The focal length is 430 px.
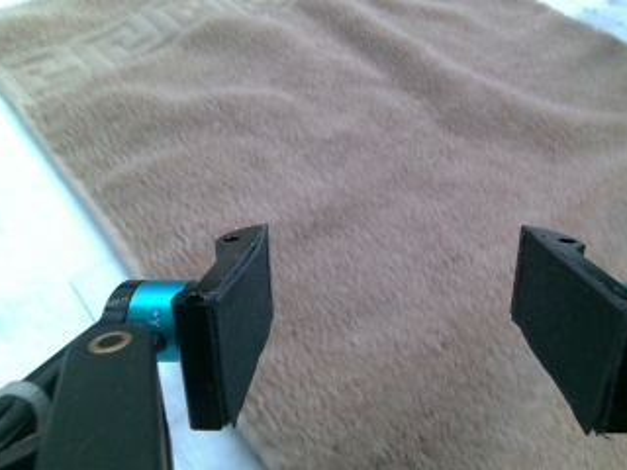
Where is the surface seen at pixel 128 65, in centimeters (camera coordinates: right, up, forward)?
(-10.6, 9.8, 25.6)

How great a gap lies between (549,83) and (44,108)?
293 mm

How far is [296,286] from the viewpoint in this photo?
17.0 centimetres

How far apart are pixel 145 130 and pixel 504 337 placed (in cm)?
19.4

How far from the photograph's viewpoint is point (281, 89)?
24.7cm

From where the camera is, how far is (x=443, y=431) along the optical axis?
137 mm

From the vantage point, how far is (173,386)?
0.439ft

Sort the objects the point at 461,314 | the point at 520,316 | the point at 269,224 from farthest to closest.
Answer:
the point at 269,224, the point at 461,314, the point at 520,316

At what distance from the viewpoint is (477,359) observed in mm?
152

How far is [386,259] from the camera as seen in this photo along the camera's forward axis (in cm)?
17.8

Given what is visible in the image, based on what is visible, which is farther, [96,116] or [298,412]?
[96,116]

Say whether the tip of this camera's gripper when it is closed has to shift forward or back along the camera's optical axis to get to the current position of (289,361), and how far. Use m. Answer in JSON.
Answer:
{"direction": "forward", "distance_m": 0.040}

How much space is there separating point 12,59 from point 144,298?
0.815ft

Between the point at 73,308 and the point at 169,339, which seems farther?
the point at 73,308

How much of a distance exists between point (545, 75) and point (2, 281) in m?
0.309

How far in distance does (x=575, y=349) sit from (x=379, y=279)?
9.9 cm

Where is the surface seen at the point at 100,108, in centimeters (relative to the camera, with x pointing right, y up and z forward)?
(-11.0, 6.6, 23.2)

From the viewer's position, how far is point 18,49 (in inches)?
10.32

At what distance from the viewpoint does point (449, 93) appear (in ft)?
0.816

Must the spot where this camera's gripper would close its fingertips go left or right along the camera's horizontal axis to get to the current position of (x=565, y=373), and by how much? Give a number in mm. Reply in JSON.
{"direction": "right", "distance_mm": 29}

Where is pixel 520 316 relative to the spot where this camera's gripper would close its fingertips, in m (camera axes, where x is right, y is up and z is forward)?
(0.030, -0.012, -0.013)

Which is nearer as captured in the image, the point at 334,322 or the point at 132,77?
the point at 334,322

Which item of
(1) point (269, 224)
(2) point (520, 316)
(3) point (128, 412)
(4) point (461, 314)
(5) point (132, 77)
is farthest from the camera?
(5) point (132, 77)

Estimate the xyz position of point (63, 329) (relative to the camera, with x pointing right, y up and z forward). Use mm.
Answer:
(-88, -34, 159)

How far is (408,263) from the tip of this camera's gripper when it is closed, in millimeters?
68

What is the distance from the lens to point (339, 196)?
0.650 ft

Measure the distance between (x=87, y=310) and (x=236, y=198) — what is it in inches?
2.88
